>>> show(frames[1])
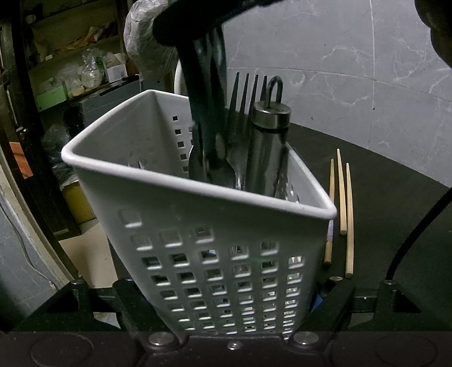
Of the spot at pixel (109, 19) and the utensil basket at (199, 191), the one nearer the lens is the utensil basket at (199, 191).
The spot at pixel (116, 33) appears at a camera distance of 1.58 meters.
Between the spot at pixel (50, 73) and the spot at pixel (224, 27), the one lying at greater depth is the spot at pixel (50, 73).
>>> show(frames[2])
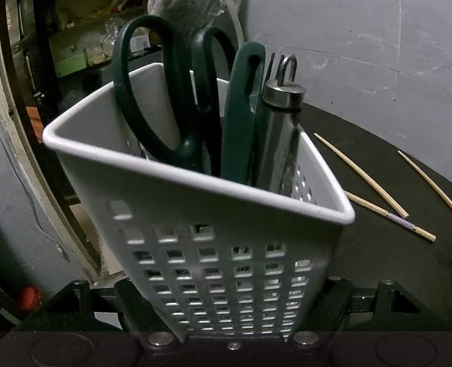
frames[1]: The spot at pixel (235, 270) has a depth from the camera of 0.09 meters.
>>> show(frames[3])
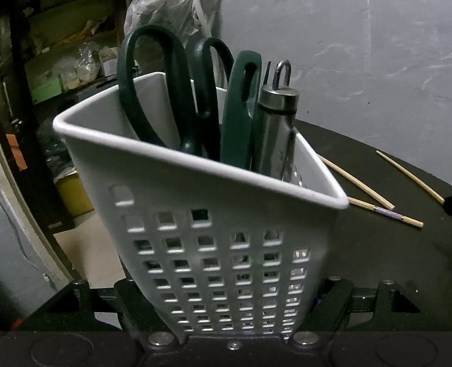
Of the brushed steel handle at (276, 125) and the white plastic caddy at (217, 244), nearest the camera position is the white plastic caddy.
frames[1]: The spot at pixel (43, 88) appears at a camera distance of 1.45 meters.
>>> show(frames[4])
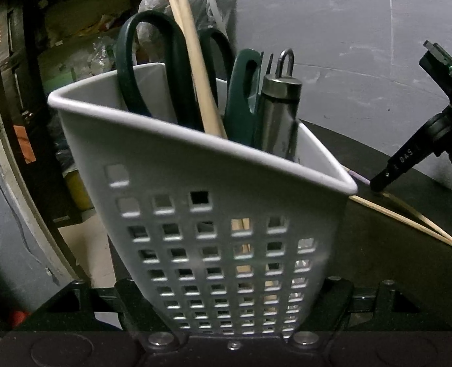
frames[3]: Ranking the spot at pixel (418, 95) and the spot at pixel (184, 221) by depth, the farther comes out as the spot at pixel (418, 95).
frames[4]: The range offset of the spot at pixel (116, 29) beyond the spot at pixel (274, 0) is 1.03 meters.
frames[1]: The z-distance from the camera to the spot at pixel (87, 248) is 1.39 meters.
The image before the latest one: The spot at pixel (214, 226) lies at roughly 0.07 meters from the camera.
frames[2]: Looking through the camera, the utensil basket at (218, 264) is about 0.06 meters away.
